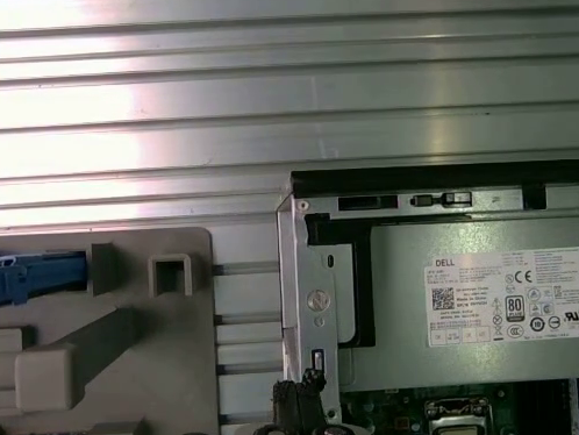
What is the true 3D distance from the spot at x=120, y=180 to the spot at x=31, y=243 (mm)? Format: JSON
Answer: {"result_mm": 84}
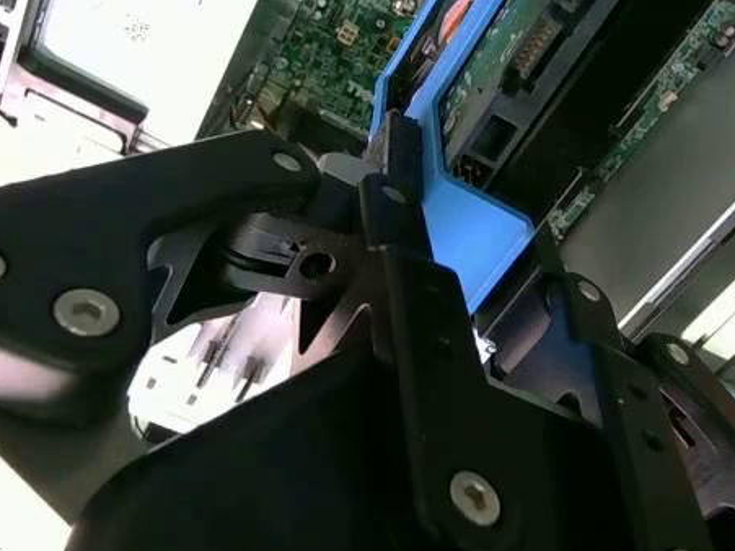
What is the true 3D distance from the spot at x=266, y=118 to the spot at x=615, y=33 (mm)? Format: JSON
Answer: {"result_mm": 307}
